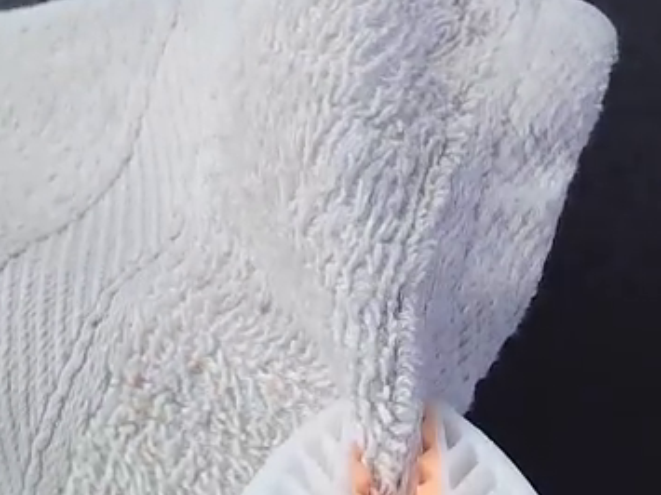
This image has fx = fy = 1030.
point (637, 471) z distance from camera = 18 cm
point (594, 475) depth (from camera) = 18 cm
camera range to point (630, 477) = 18 cm
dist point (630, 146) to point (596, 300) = 3 cm
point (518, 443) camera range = 19 cm
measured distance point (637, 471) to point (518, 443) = 2 cm
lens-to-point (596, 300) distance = 19 cm
